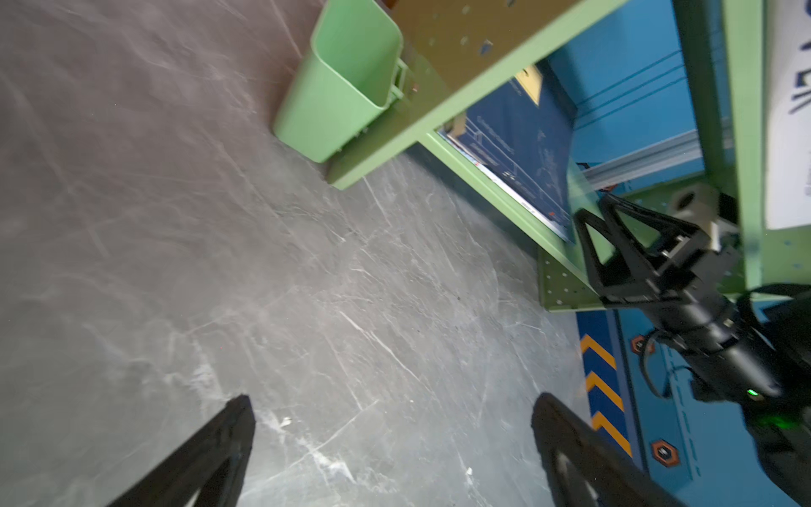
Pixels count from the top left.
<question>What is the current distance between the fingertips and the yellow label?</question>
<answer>approx 350 millimeters</answer>
